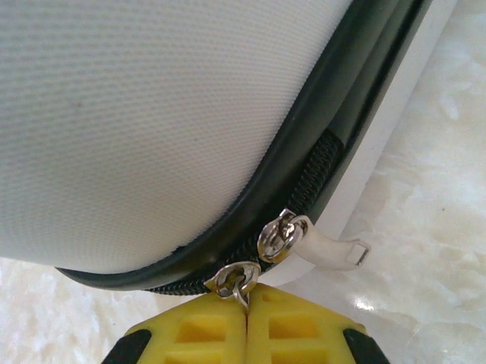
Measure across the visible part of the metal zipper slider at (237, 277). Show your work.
Actual span ≈ 1.1 cm
Edge pixels: (225, 299), (247, 261)
Span in pixels = √((247 − 225)² + (299 − 261)²) = 44 px
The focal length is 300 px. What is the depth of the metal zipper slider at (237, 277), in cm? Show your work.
Distance = focal length × actual span / span in pixels = 300 × 1.1 / 44 = 7.5 cm
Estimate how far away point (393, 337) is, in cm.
14.4
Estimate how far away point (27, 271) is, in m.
0.28
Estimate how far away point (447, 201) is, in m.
0.16
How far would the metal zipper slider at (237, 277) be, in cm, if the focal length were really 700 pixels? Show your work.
Distance = focal length × actual span / span in pixels = 700 × 1.1 / 44 = 17.5 cm
